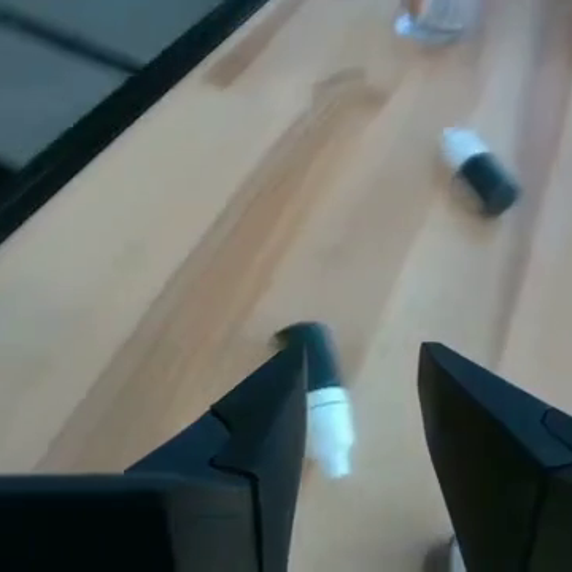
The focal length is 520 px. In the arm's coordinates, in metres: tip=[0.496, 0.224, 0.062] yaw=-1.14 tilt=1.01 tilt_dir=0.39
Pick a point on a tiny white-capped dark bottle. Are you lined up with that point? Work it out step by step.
Tiny white-capped dark bottle: pixel (323, 398)
Going straight down, the gripper lands at: (347, 458)
Error right in the picture ≈ -0.007 m
Error up in the picture ≈ 0.015 m
Picture right, in the arm's axes = (cos(yaw), sin(yaw)) = (cos(-1.14), sin(-1.14)) = (0.418, -0.909)
Picture up, in the arm's axes = (-sin(yaw), cos(yaw)) = (0.909, 0.418)
Move = error right × picture right + error up × picture up = -0.007 × (0.418, -0.909) + 0.015 × (0.909, 0.418) = (0.011, 0.013) m
New position = tip + move = (0.496, 0.224) + (0.011, 0.013) = (0.507, 0.237) m
Distance to move = √(0.011² + 0.013²) = 0.017 m
Lined up (within 0.02 m)? 0.017 < 0.02, so yes
